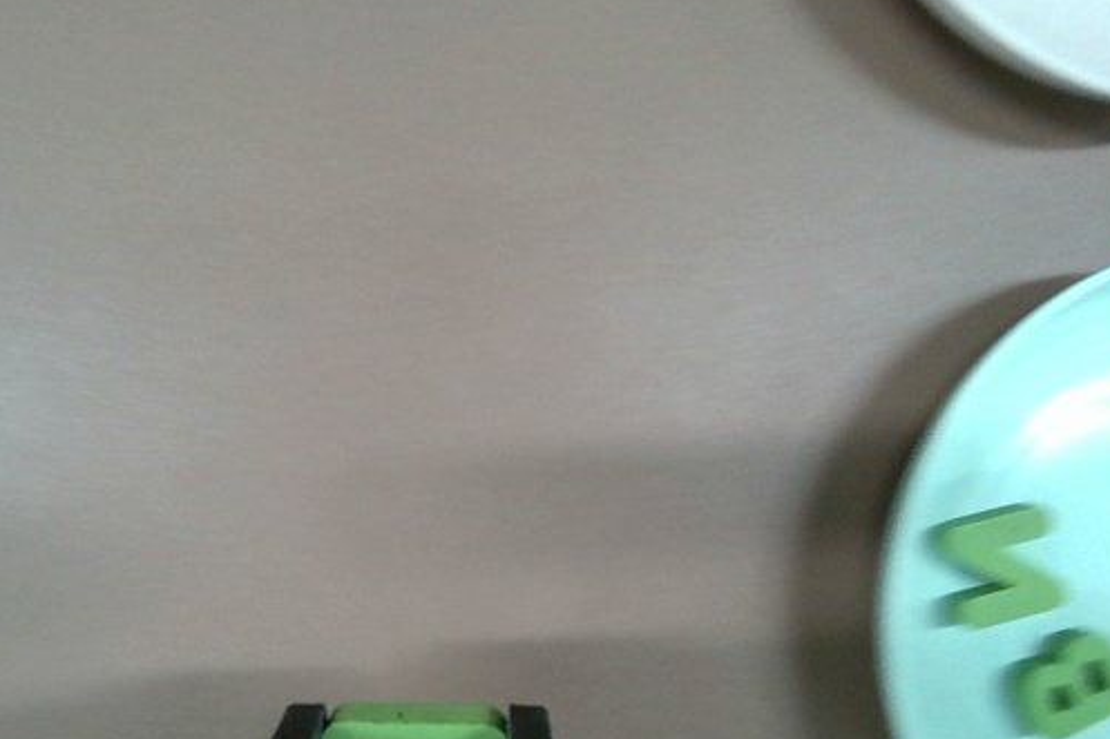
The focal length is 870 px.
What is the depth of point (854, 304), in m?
0.245
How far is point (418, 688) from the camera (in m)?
0.234
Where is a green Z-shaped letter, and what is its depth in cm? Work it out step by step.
Location: (977, 543)
Edges: (988, 512), (1011, 619)
Span in pixels = √((1011 - 988)² + (619 - 512)²) = 109 px
Actual span ≈ 3.1 cm
Distance from the camera = focal length · actual span / span in pixels = 870 · 3.1 / 109 = 24.7 cm
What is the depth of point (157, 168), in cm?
22.6
